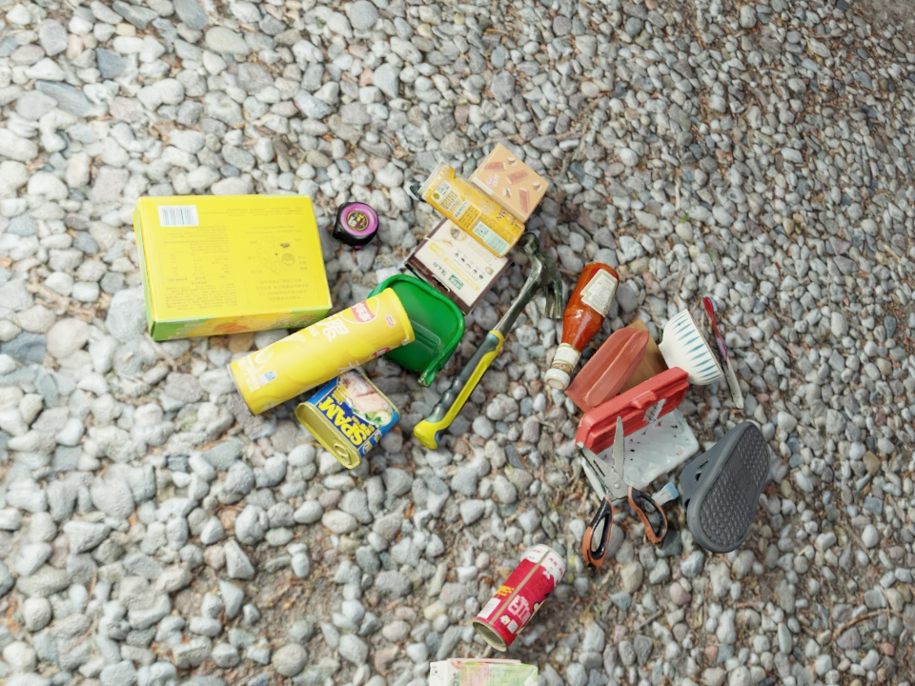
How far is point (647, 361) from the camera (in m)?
1.291
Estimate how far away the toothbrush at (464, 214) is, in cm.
124.9
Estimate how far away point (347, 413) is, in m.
1.044
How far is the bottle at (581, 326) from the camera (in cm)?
125.1
